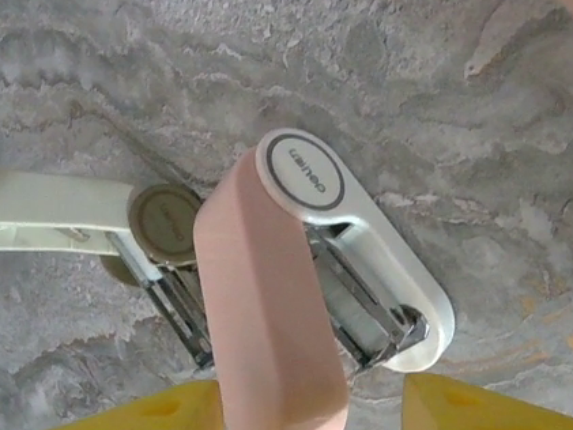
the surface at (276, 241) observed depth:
110 mm
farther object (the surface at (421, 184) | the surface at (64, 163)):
The surface at (64, 163)
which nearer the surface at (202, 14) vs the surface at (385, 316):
The surface at (385, 316)
